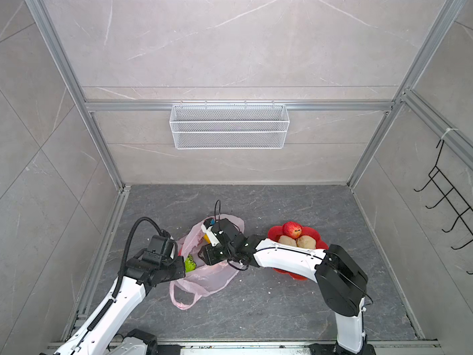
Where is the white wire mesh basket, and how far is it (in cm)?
(191, 128), 90.8 cm
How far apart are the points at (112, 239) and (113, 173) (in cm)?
33.8
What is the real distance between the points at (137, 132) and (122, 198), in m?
0.351
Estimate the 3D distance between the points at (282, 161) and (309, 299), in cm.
61.9
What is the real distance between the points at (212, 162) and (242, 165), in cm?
14.8
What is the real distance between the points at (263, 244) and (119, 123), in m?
0.792
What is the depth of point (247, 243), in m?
0.674
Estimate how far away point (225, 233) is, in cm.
68.8
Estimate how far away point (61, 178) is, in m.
0.836
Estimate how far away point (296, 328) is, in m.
0.809
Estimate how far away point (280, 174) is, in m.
1.223
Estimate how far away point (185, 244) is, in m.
0.840
